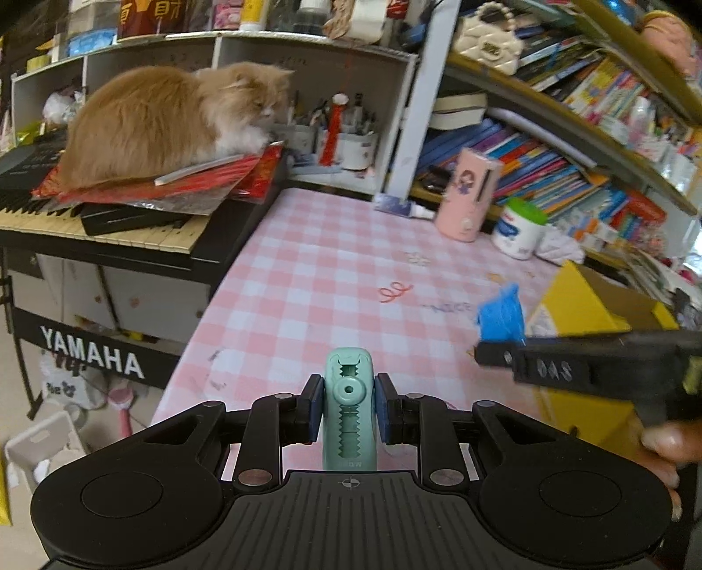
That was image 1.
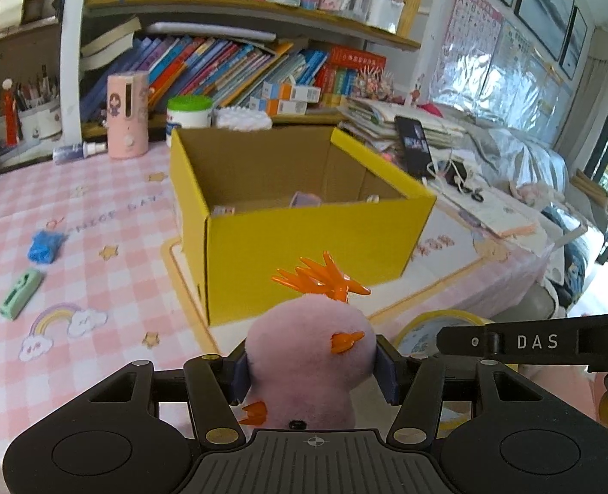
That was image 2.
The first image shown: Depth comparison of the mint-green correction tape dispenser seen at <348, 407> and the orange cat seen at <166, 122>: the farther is the orange cat.
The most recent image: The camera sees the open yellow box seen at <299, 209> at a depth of 9.5 in.
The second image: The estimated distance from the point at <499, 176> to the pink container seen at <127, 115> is 67.2 in.
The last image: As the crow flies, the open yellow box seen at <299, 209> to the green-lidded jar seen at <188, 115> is 17.1 in.
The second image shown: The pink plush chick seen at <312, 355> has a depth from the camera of 4.5 in.
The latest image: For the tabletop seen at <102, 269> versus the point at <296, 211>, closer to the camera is the point at <296, 211>.
